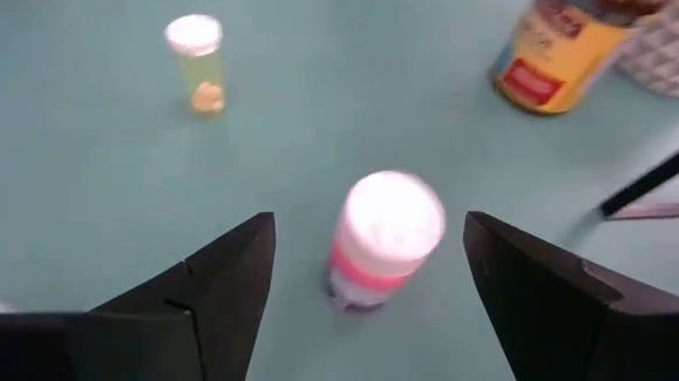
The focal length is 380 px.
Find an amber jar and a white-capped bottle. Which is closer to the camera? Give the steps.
Amber jar: pixel (581, 31), depth ≈ 24.5 cm
White-capped bottle: pixel (380, 240), depth ≈ 13.9 cm
Comparison: 13.9 < 24.5
Closer: white-capped bottle
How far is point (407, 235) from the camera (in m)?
0.142
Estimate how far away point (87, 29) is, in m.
0.279
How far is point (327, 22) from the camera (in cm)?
32.9
